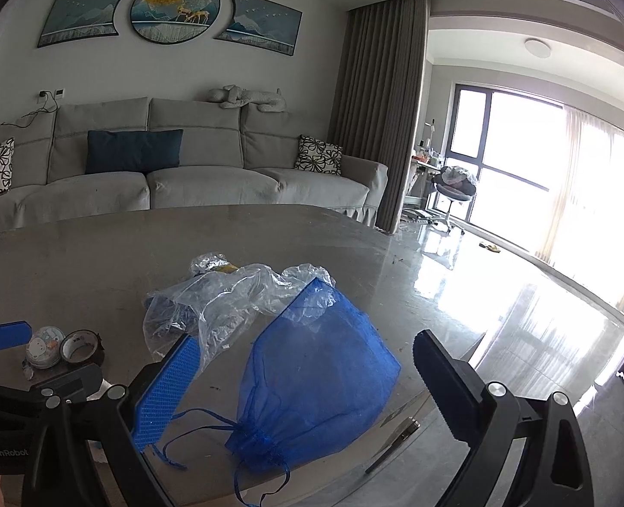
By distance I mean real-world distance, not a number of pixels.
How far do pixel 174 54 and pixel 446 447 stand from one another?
2645 mm

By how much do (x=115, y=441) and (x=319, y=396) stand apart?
147mm

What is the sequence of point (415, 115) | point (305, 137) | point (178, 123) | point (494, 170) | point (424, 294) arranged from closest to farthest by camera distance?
point (424, 294)
point (178, 123)
point (415, 115)
point (305, 137)
point (494, 170)

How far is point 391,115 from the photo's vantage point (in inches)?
76.85

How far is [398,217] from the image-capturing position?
2156mm

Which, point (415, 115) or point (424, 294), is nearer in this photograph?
point (424, 294)

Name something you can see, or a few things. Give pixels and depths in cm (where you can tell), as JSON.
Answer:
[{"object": "blue mesh drawstring bag", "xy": [319, 380]}, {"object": "grey sofa", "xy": [177, 182], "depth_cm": 113.5}]

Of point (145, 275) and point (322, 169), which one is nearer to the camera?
point (145, 275)

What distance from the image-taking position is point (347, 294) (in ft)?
1.248

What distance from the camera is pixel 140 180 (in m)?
1.064

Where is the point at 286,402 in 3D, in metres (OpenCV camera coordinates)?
(-0.017, 0.099, 0.155)

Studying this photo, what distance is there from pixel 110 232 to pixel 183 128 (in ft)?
4.709

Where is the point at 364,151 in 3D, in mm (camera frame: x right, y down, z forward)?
(474, -919, 2219)

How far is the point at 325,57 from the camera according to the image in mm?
2136

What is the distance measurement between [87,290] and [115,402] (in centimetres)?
32.0

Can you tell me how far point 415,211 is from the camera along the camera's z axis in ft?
10.249

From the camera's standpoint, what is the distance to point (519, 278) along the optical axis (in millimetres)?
1889

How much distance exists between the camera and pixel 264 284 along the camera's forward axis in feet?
0.668
